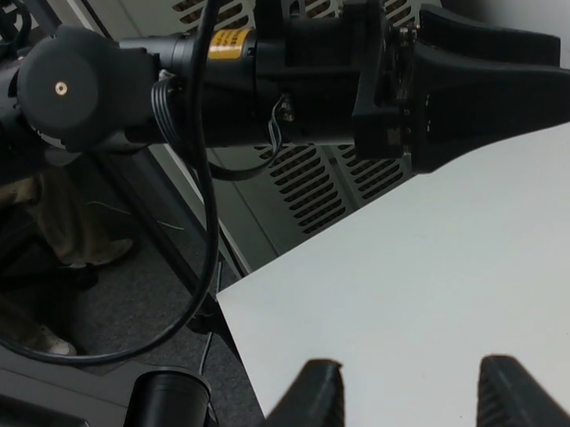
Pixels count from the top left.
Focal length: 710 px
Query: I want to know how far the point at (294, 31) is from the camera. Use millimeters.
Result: I'd estimate 328 millimeters.
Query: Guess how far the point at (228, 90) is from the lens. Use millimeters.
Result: It's 326 millimeters away.
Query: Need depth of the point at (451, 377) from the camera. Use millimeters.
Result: Roughly 668 millimeters from the viewpoint.
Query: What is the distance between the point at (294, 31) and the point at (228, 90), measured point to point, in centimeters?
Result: Somewhere around 4.1 centimeters.
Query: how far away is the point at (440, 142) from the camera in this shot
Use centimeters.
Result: About 30.3 centimeters from the camera.
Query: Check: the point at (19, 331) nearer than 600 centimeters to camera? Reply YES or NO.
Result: YES
